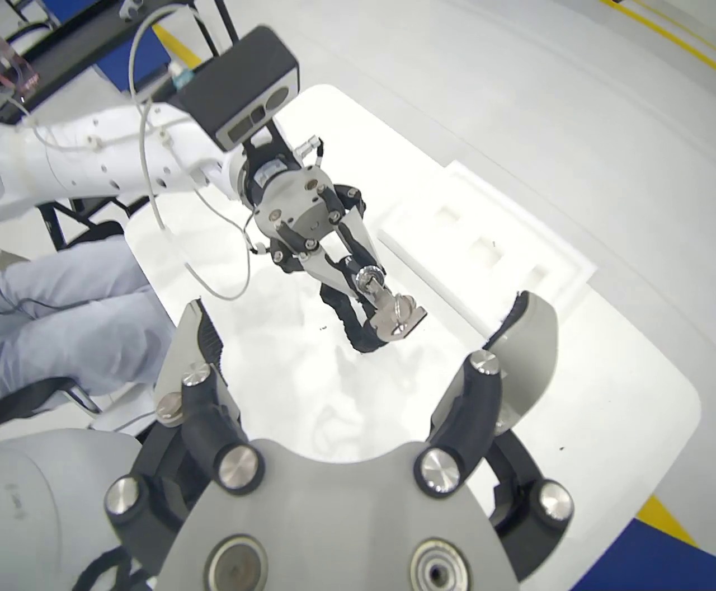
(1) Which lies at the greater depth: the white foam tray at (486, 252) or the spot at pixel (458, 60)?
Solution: the spot at pixel (458, 60)
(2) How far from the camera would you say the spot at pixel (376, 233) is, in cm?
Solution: roughly 50.9 cm
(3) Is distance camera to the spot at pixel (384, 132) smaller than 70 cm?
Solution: yes
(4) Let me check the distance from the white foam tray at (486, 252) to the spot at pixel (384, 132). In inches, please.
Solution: roughly 13.6 in
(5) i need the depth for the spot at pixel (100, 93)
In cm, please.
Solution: roughly 161.9 cm
